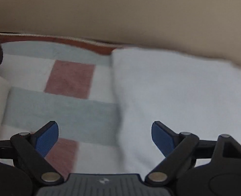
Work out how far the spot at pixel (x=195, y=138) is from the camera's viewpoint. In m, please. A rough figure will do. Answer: ~0.10 m
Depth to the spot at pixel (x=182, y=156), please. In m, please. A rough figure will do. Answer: ~0.08 m
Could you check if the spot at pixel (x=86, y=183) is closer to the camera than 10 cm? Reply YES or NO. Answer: YES
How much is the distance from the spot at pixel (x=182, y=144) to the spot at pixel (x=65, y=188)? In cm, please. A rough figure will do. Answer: ~6 cm
